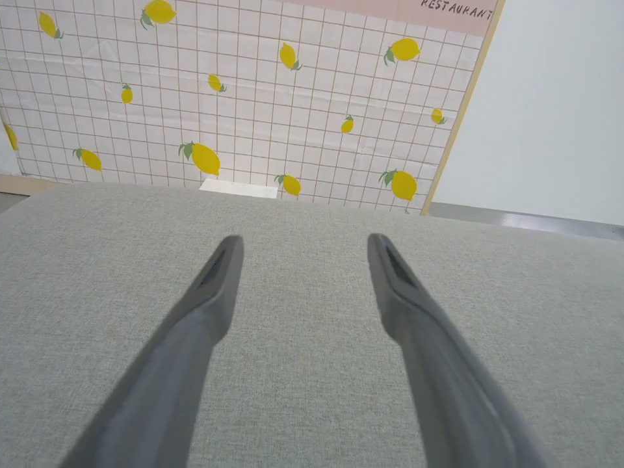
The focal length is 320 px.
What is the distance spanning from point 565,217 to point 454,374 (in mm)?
1515

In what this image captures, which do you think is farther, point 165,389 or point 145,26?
point 145,26

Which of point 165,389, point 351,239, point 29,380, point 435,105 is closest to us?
point 165,389

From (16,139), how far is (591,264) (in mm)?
1326

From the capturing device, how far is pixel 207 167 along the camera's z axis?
90.8 cm

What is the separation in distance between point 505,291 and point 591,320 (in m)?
0.079

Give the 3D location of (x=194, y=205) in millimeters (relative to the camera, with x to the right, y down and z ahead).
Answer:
(-146, -36, 385)

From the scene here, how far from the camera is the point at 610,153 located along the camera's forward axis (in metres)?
1.110

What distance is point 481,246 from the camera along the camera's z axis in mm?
403

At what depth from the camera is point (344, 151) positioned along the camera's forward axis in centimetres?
89.8

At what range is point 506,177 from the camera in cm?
114.5

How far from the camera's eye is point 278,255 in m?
0.319

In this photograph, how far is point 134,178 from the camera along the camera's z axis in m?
0.915

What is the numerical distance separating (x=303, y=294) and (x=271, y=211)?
0.504 feet

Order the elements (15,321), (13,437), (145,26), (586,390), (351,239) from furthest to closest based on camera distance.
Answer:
1. (145,26)
2. (351,239)
3. (586,390)
4. (15,321)
5. (13,437)

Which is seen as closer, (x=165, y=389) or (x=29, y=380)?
(x=165, y=389)

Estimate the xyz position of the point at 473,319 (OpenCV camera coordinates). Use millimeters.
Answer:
(140, 74, 285)

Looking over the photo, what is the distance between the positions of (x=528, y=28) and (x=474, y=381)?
1.178 m

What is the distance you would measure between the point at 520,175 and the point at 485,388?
1.310 meters

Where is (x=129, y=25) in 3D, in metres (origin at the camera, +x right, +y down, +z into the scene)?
(-0.436, -0.498, 0.698)

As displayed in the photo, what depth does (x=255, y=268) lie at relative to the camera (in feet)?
0.973

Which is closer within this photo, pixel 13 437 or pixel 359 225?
pixel 13 437

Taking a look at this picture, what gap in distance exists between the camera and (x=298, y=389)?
20.7 centimetres
